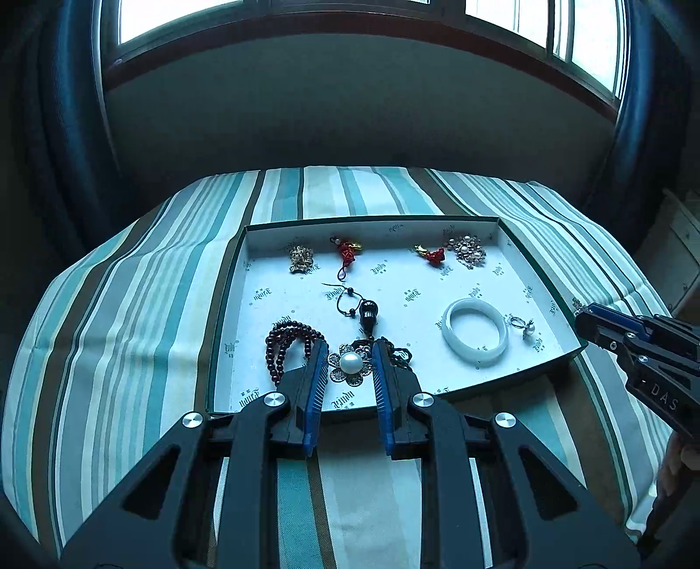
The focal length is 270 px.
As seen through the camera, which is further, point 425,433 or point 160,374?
point 160,374

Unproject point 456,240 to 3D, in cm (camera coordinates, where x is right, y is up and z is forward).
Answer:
(13.7, 5.5, 32.3)

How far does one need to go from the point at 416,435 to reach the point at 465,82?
882mm

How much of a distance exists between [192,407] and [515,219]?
0.527m

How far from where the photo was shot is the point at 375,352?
4.42 inches

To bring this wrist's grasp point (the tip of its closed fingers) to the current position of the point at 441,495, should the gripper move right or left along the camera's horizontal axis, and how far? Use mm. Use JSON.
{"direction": "right", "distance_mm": 20}

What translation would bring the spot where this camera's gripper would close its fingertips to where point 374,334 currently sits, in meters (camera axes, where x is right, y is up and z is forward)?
(0.022, -0.009, 0.103)

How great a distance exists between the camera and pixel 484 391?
18.2cm

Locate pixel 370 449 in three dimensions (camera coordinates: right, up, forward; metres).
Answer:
(0.015, -0.118, 0.166)

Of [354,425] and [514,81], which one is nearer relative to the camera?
[354,425]

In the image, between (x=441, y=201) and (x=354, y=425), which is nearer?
(x=354, y=425)

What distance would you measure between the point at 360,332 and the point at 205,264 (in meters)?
0.204

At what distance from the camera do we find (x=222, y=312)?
208 mm

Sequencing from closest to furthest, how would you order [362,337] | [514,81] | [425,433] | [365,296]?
1. [425,433]
2. [362,337]
3. [365,296]
4. [514,81]

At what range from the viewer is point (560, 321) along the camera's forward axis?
22.1cm

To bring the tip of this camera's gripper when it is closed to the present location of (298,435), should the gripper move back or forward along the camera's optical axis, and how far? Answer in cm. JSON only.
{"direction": "back", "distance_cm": 6.3}

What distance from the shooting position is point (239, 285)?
0.837 feet

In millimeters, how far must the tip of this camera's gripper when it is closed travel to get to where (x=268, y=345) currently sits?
95

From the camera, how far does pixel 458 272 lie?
0.293 meters

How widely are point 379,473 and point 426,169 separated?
579 mm

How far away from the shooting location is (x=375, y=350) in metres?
0.114

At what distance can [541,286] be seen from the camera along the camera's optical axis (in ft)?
0.822

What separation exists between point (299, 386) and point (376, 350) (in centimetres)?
3.9

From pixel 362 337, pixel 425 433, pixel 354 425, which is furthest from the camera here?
pixel 362 337

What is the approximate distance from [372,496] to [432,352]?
0.129 metres

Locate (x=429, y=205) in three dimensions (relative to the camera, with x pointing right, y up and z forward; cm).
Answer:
(13.1, 12.9, 41.6)

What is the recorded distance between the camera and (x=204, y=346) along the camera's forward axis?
0.217 metres
